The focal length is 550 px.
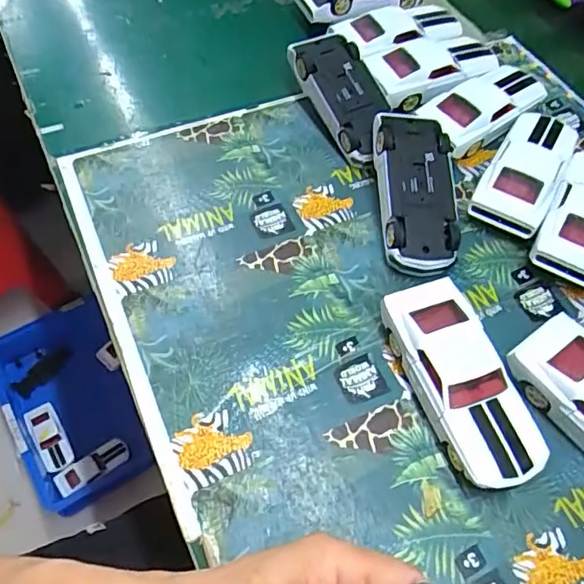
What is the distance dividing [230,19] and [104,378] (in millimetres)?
779

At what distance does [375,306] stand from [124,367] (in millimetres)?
172

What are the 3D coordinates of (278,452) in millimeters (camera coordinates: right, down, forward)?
(-8, 95, 322)

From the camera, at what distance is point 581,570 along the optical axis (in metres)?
0.296

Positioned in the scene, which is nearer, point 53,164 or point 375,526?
point 375,526

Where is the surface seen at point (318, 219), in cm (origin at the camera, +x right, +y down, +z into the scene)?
(2.0, -5.5, 41.5)

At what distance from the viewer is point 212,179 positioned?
432 mm

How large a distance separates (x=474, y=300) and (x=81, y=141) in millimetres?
335

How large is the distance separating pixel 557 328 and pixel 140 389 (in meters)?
0.265

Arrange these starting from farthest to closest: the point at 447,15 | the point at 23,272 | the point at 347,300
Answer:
the point at 23,272
the point at 447,15
the point at 347,300

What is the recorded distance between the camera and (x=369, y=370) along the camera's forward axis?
0.353m

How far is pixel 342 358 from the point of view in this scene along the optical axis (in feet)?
1.172

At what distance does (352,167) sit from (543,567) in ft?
1.001

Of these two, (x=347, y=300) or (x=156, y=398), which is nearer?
(x=156, y=398)

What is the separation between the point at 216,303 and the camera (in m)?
0.375

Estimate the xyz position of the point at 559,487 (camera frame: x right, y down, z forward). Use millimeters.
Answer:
(157, 114, 320)

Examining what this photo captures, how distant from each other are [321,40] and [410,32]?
87mm

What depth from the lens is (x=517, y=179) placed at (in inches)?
16.10

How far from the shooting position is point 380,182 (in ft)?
1.323

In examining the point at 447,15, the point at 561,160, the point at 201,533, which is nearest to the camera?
the point at 201,533

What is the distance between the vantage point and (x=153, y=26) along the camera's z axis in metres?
0.514

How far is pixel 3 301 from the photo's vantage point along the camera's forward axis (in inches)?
43.62

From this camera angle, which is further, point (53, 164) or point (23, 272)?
point (23, 272)
